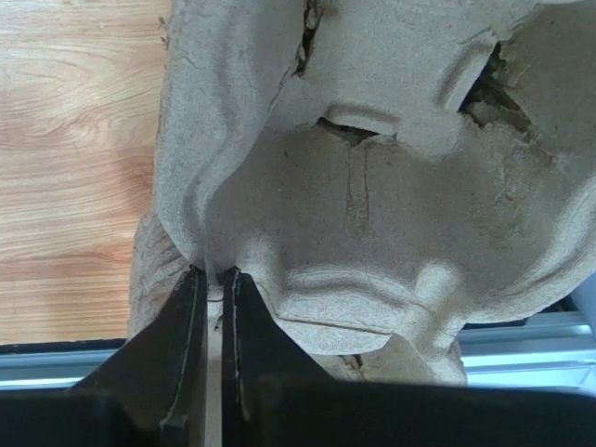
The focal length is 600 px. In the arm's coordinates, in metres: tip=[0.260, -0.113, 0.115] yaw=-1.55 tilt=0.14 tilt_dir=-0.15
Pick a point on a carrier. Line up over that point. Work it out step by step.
Carrier: at (463, 89)
Going straight down, the gripper lands at: (205, 72)
Gap right in the picture ≈ 0.073 m
Gap up in the picture ≈ 0.023 m, after correcting for the viewing angle (in raw pixels, the point is below the landing spot)
Picture right, in the arm's axes = (cos(yaw), sin(yaw)) = (cos(-1.55), sin(-1.55)) = (0.021, -1.000)
Picture up, in the arm's axes = (-sin(yaw), cos(yaw)) = (1.000, 0.021)
Move = gap right × picture right + gap up × picture up = 0.073 × (0.021, -1.000) + 0.023 × (1.000, 0.021) = (0.025, -0.073) m
Goal = tip + move = (0.260, -0.113) + (0.025, -0.073) = (0.285, -0.186) m
Distance to move = √(0.025² + (-0.073)²) = 0.077 m
Already lined up (within 0.02 m)? 0.077 ≥ 0.02, so no
